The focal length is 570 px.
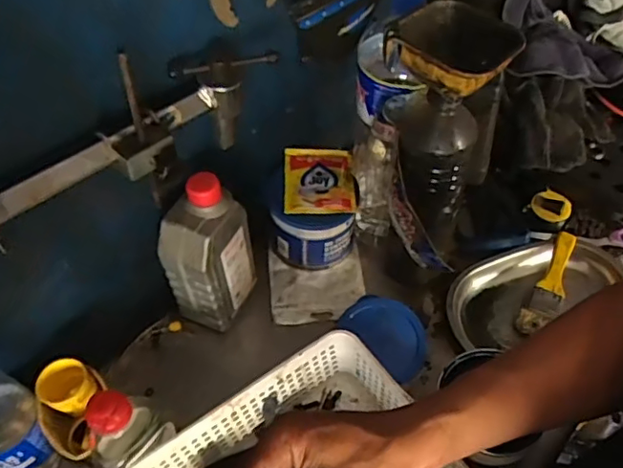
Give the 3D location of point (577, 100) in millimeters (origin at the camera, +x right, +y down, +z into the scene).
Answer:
(367, -183, 741)

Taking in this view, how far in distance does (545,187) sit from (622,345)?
0.386 metres

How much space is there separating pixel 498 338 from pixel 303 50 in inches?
14.99

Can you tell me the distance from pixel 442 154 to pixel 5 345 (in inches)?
16.15

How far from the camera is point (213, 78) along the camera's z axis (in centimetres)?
50.6

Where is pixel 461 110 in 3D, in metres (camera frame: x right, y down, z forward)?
(0.140, -0.114, 0.514)

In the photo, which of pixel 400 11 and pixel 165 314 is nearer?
pixel 400 11

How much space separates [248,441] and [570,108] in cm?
58.6

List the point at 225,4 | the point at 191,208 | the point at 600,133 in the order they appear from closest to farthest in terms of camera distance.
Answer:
the point at 225,4
the point at 191,208
the point at 600,133

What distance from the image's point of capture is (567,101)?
740mm

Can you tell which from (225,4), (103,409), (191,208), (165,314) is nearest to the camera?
(103,409)

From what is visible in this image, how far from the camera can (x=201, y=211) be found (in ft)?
1.790

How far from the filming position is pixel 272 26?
0.549 meters

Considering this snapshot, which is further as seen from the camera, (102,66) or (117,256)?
(117,256)

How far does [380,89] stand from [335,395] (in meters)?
0.311

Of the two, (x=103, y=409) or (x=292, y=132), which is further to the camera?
(x=292, y=132)

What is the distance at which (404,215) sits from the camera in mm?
559

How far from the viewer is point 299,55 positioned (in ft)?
1.998

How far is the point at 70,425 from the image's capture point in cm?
52.8

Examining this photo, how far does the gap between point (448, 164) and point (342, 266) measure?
0.732ft

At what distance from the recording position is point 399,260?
69.6cm

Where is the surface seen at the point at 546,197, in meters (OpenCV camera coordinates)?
(0.312, -0.049, 0.716)

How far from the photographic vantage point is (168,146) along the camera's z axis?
480 millimetres
